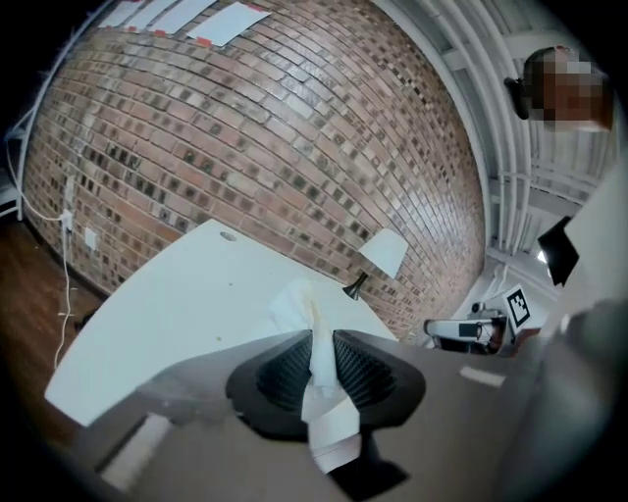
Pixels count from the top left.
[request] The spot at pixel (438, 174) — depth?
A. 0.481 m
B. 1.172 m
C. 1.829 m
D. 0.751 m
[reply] D
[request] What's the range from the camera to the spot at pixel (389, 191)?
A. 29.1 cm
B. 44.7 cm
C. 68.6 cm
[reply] C
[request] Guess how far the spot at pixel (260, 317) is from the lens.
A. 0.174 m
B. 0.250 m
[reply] B
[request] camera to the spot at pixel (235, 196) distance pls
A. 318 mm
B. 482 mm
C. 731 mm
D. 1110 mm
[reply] B
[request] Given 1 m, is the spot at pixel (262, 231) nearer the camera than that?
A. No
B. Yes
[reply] B
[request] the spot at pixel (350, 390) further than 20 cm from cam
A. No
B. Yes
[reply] A
